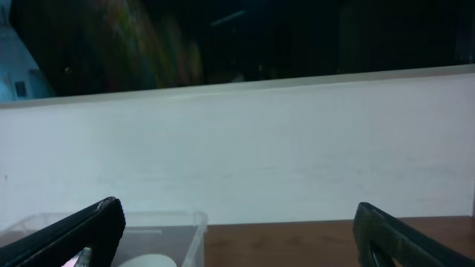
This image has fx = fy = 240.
What advance is still needed to bring the fingertips level with the container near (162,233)?
[1] 28.0 centimeters [2] 19.6 centimeters
1
Tell me if the container is further right than the fingers.
[1] Yes [2] No
2
Vertically, in the gripper's view, how far is the container from the jaws' center line?
[1] 31.1 centimeters up [2] 31.1 centimeters down
2
